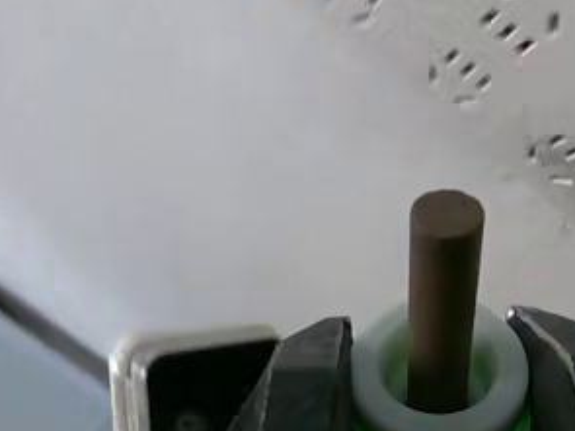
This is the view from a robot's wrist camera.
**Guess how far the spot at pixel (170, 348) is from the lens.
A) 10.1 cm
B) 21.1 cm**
B)

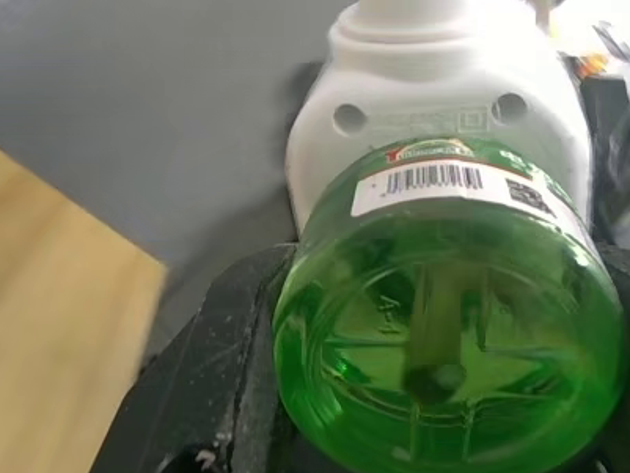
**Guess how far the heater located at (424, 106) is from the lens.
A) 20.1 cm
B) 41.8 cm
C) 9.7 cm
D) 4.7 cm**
C)

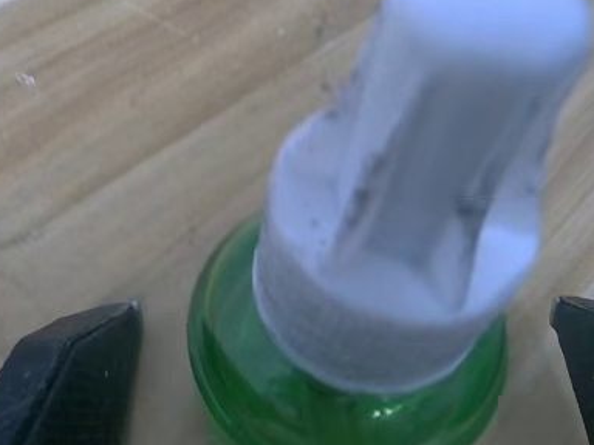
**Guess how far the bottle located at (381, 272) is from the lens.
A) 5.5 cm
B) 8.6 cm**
A)

